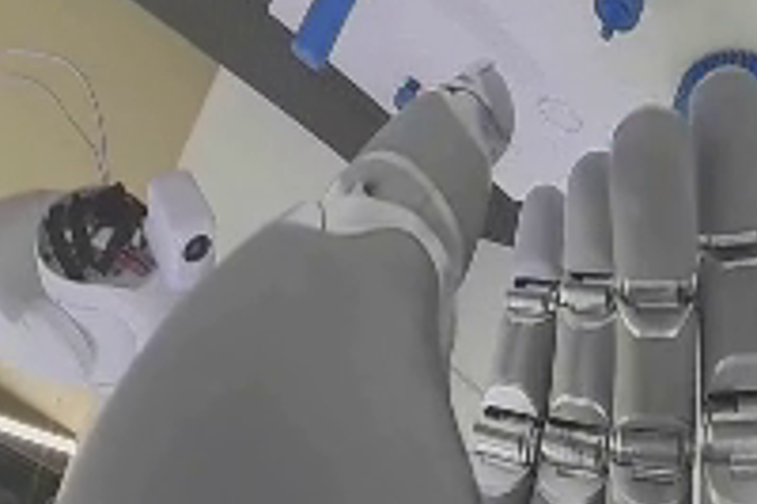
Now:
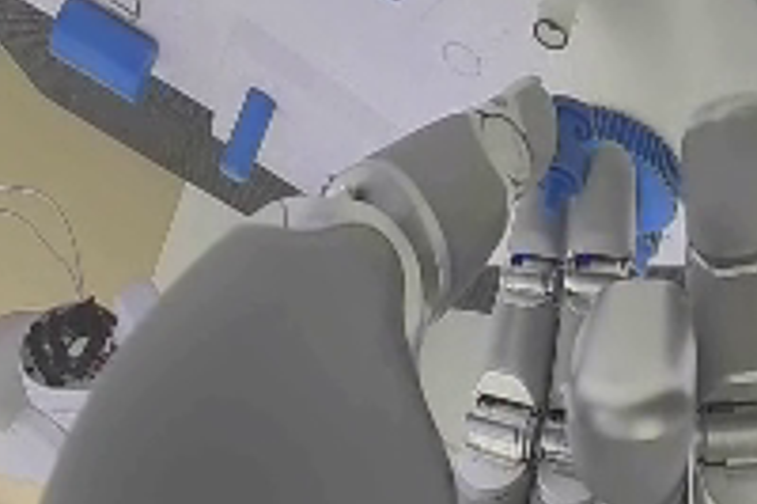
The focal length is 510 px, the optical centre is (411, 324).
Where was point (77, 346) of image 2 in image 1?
[102, 237]
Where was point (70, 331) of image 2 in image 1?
[93, 219]
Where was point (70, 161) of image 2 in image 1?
[96, 33]
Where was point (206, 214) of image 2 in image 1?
[235, 103]
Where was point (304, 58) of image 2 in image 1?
out of view
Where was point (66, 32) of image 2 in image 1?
out of view
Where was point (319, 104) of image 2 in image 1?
out of view
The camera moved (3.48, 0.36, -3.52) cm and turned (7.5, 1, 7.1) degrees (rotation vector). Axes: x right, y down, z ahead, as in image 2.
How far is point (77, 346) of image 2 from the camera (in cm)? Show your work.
In image 1: (102, 237)
Lens distortion: too large to triangulate
Depth by eye ≈ 31.2 cm
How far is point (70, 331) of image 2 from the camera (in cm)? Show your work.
In image 1: (93, 219)
Lens distortion: too large to triangulate
Depth by eye ≈ 31.6 cm
